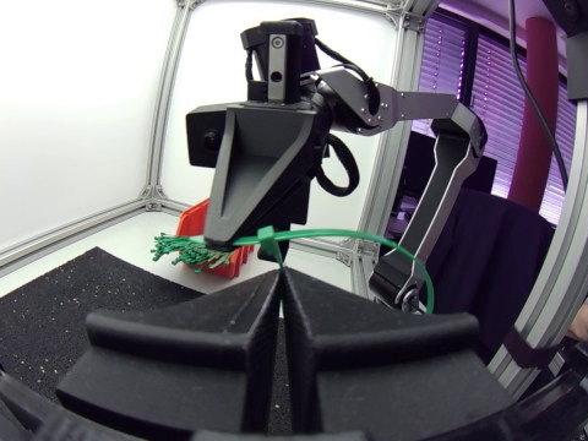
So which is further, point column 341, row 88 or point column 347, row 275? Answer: point column 347, row 275
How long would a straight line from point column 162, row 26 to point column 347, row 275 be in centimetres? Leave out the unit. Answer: 94.4
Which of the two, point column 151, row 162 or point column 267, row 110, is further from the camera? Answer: point column 151, row 162
